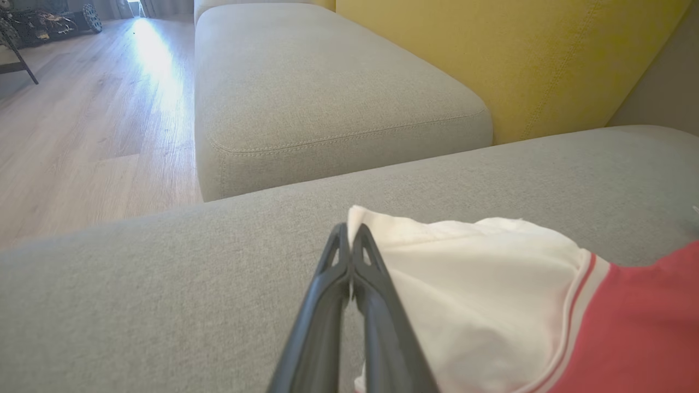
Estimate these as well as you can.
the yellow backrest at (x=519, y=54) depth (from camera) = 0.494 m
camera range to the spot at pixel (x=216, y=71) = 0.541 m
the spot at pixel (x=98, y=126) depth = 1.023 m
